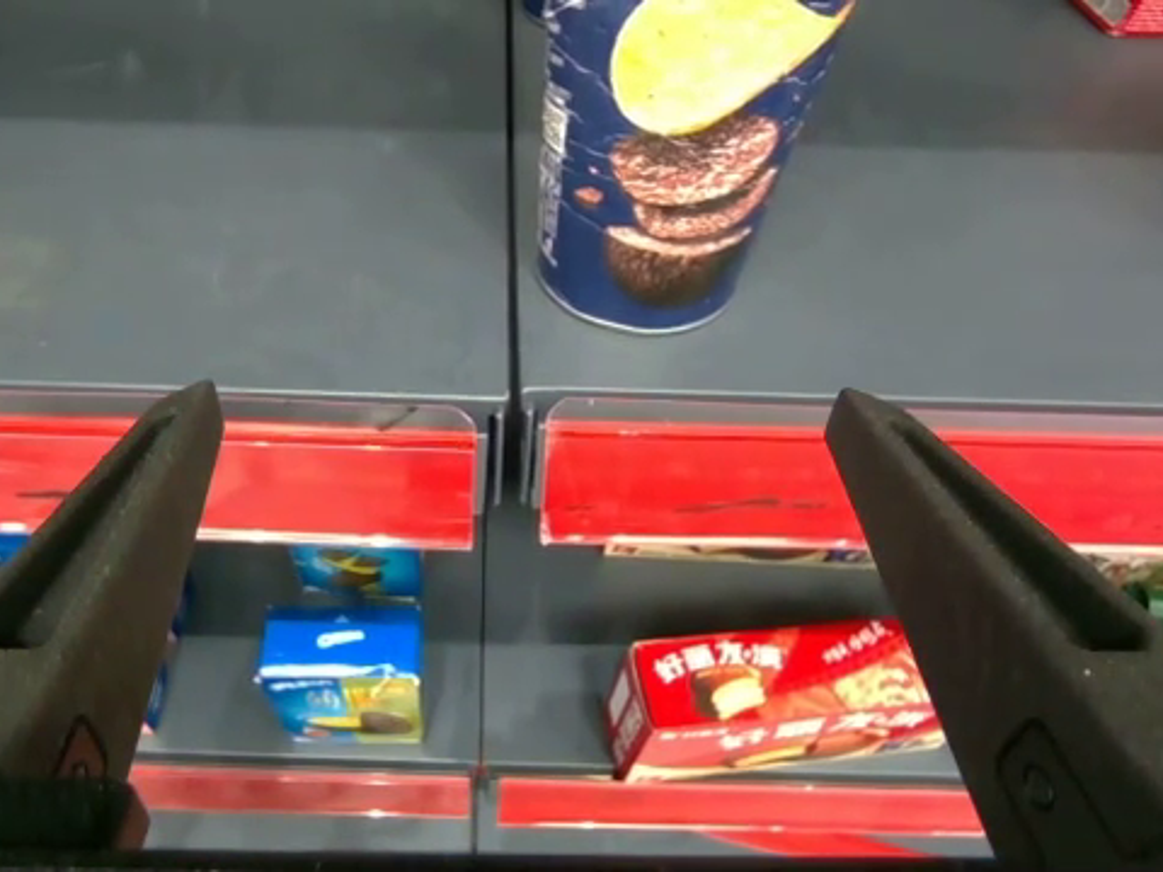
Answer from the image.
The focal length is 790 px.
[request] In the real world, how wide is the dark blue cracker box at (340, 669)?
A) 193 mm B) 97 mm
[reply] B
